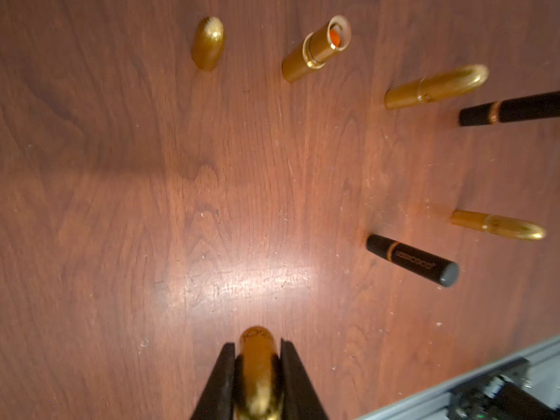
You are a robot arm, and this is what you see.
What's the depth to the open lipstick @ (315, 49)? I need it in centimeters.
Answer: Roughly 14.8 cm from the viewpoint.
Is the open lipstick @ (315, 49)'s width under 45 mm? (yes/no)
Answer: yes
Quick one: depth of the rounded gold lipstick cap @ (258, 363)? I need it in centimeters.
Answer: Roughly 7.5 cm.
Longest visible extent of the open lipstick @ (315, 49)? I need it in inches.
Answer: 2.2 in, roughly.
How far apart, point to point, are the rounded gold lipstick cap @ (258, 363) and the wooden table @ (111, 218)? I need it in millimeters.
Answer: 148 mm
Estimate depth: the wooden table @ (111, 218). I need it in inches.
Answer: It's about 6.7 in away.
